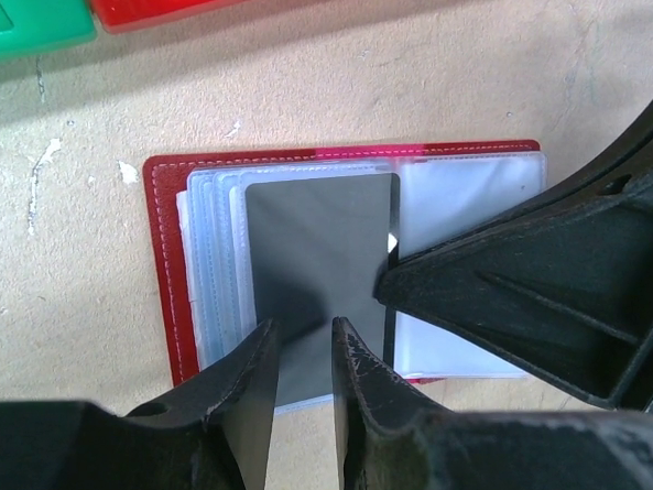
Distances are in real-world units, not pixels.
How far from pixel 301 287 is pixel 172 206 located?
0.051 m

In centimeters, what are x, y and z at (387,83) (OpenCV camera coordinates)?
(2.3, -6.0, 16.1)

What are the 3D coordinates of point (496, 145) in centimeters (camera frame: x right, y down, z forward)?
(7.3, -4.2, 18.4)

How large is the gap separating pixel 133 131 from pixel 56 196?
31mm

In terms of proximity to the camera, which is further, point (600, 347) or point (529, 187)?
point (529, 187)

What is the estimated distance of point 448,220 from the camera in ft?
0.554

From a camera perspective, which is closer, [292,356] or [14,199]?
[14,199]

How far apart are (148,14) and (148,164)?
4.9 cm

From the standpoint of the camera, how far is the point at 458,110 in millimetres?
174

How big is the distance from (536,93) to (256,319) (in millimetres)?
153

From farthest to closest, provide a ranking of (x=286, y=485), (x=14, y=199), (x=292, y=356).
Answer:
1. (x=286, y=485)
2. (x=292, y=356)
3. (x=14, y=199)

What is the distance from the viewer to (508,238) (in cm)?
13.6

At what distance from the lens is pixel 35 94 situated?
0.124 metres

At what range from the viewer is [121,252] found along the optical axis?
0.464ft

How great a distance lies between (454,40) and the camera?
167mm

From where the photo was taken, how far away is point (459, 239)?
0.154m

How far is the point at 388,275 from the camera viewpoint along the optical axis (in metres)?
0.158

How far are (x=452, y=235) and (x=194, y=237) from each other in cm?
9.8

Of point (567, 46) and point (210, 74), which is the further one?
point (567, 46)

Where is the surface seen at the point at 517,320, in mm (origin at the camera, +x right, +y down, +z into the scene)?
(65, 26, 144)

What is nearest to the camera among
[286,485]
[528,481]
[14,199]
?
[528,481]

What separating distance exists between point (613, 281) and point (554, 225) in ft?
0.087

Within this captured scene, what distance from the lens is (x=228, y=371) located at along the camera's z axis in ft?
0.307
